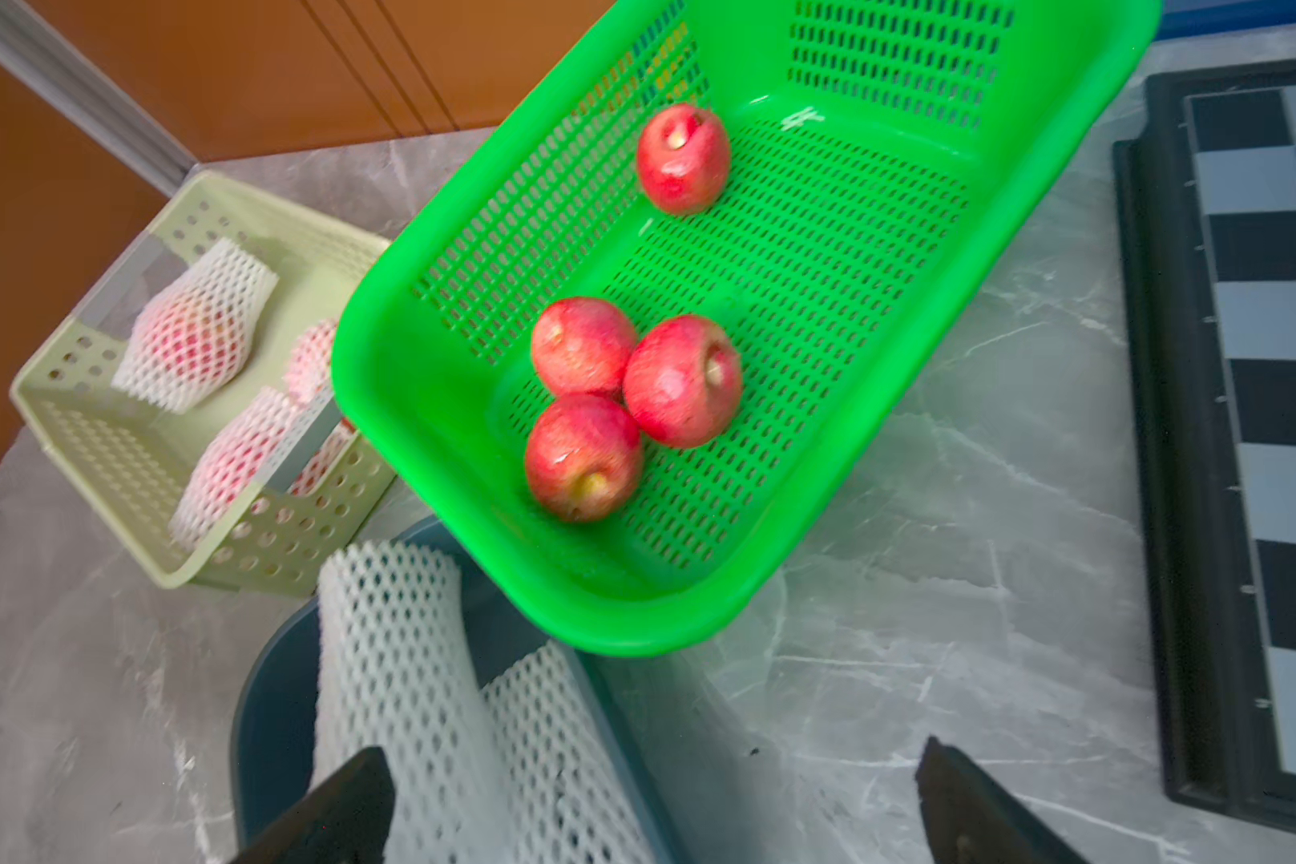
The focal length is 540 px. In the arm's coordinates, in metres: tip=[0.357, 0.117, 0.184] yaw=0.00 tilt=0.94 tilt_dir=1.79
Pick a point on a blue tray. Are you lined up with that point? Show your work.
Blue tray: at (276, 712)
Going straight down, the gripper lands at: (765, 758)
Offset right in the image ≈ -0.230 m
Offset up in the image ≈ 0.016 m
Image right, in the arm's axes = (cos(yaw), sin(yaw)) = (cos(0.00), sin(0.00)) = (1.000, 0.000)
Image up, in the arm's axes = (-sin(yaw), cos(yaw)) = (0.000, 1.000)
Move = offset right × image right + offset up × image up = -0.230 × (1.000, 0.000) + 0.016 × (0.000, 1.000) = (-0.230, 0.016) m
Target = tip + move = (0.357, 0.117) + (-0.230, 0.016) = (0.127, 0.133) m
Distance to move = √((-0.230)² + 0.016²) = 0.231 m
Lined up (within 0.02 m)? 0.231 ≥ 0.02, so no
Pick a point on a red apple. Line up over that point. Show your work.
Red apple: at (682, 148)
Going straight down, the gripper lands at: (765, 758)
Offset right in the image ≈ -0.021 m
Offset up in the image ≈ 0.312 m
Image right, in the arm's axes = (cos(yaw), sin(yaw)) = (cos(0.00), sin(0.00)) = (1.000, 0.000)
Image up, in the arm's axes = (-sin(yaw), cos(yaw)) = (0.000, 1.000)
Move = offset right × image right + offset up × image up = -0.021 × (1.000, 0.000) + 0.312 × (0.000, 1.000) = (-0.021, 0.312) m
Target = tip + move = (0.357, 0.117) + (-0.021, 0.312) = (0.336, 0.429) m
Distance to move = √((-0.021)² + 0.312²) = 0.313 m
Lined up before the move (within 0.02 m)? 0.313 ≥ 0.02, so no
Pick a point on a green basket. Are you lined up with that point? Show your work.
Green basket: at (906, 115)
Going straight down, the gripper lands at: (765, 758)
Offset right in the image ≈ 0.115 m
Offset up in the image ≈ 0.342 m
Image right, in the arm's axes = (cos(yaw), sin(yaw)) = (cos(0.00), sin(0.00)) = (1.000, 0.000)
Image up, in the arm's axes = (-sin(yaw), cos(yaw)) = (0.000, 1.000)
Move = offset right × image right + offset up × image up = 0.115 × (1.000, 0.000) + 0.342 × (0.000, 1.000) = (0.115, 0.342) m
Target = tip + move = (0.357, 0.117) + (0.115, 0.342) = (0.472, 0.459) m
Distance to move = √(0.115² + 0.342²) = 0.361 m
Lined up (within 0.02 m)? 0.361 ≥ 0.02, so no
